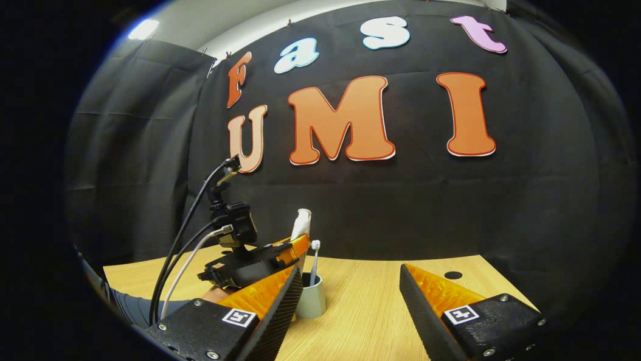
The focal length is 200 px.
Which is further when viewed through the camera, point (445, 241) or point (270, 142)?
point (270, 142)

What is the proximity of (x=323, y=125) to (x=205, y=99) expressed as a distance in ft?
2.631

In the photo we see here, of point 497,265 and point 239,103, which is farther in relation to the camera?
point 239,103

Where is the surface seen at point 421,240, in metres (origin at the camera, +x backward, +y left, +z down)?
(-0.503, -0.299, 0.208)

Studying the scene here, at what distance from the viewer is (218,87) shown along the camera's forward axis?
908 mm

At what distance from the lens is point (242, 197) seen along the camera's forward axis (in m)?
0.824

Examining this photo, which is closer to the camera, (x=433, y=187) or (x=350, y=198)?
(x=433, y=187)

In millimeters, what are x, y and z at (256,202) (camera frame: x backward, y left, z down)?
(-789, 274, 103)

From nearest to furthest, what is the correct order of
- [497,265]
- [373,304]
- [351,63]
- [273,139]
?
[373,304]
[497,265]
[351,63]
[273,139]

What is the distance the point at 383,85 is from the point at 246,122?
0.600 metres

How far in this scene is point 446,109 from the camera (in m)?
0.428

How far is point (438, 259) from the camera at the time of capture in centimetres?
47.5

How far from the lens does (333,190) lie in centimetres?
61.9

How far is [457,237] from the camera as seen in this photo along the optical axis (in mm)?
448

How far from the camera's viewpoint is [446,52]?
39.8 centimetres

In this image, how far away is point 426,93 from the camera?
17.76 inches

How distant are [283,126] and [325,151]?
0.212 m

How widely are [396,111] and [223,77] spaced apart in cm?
104.7

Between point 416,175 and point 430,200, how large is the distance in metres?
0.094

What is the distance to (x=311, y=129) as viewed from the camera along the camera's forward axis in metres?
0.635

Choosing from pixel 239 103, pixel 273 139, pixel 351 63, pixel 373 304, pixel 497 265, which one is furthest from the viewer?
pixel 239 103

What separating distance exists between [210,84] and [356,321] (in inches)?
54.23

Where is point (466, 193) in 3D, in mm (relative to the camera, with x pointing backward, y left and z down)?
(-427, -400, 38)
